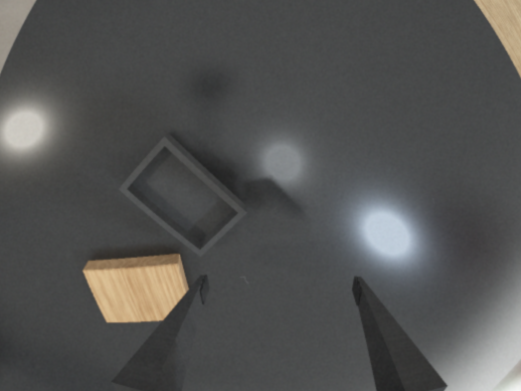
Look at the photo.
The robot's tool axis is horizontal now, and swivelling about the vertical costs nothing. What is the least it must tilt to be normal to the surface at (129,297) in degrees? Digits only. 90
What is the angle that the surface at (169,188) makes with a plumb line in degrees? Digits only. 90
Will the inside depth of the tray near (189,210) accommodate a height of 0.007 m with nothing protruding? Yes
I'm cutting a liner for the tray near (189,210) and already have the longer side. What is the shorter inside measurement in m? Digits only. 0.039
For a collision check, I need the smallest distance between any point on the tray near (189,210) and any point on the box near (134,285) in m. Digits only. 0.016
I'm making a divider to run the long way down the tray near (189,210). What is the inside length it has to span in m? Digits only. 0.065
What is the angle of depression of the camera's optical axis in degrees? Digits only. 67
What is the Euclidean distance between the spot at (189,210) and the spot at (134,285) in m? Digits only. 0.075
